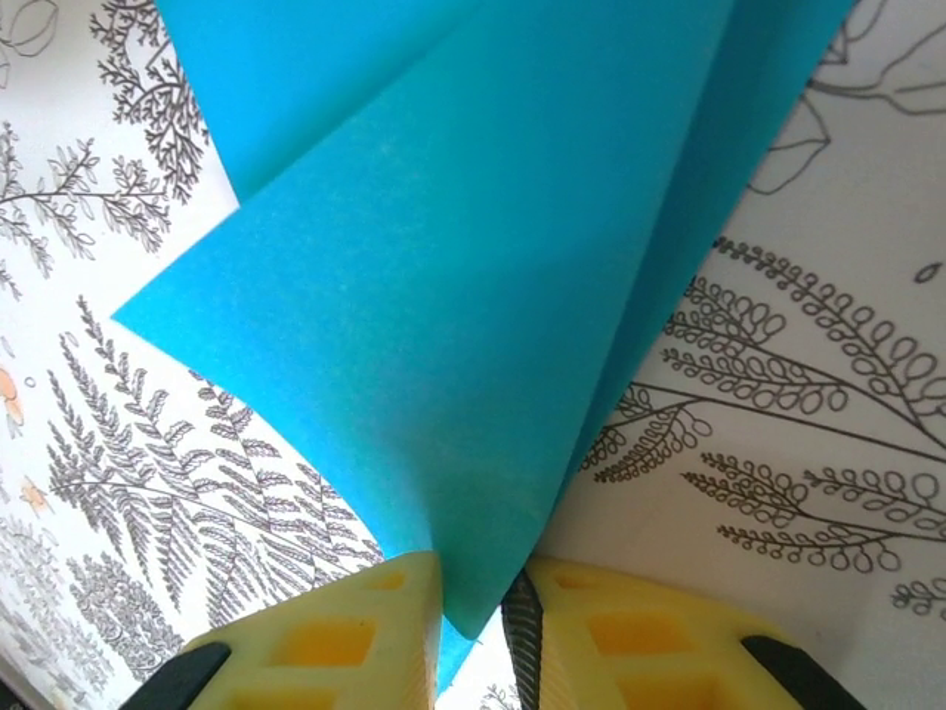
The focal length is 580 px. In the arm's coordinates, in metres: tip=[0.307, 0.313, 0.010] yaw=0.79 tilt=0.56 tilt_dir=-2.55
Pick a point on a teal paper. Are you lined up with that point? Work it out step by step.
Teal paper: pixel (458, 184)
Where the gripper would land: (484, 574)
Offset right in the picture ≈ 0.002 m
Offset up in the picture ≈ 0.060 m
Picture right, in the arm's axes = (cos(yaw), sin(yaw)) = (cos(0.79), sin(0.79)) = (0.704, 0.710)
Picture up, in the arm's axes = (-sin(yaw), cos(yaw)) = (-0.710, 0.704)
Move = offset right × picture right + offset up × picture up = 0.002 × (0.704, 0.710) + 0.060 × (-0.710, 0.704) = (-0.041, 0.044) m
New position = tip + move = (0.307, 0.313) + (-0.041, 0.044) = (0.266, 0.357) m
Distance to move = √((-0.041)² + 0.044²) = 0.060 m
Lined up (within 0.02 m)? 0.060 ≥ 0.02, so no
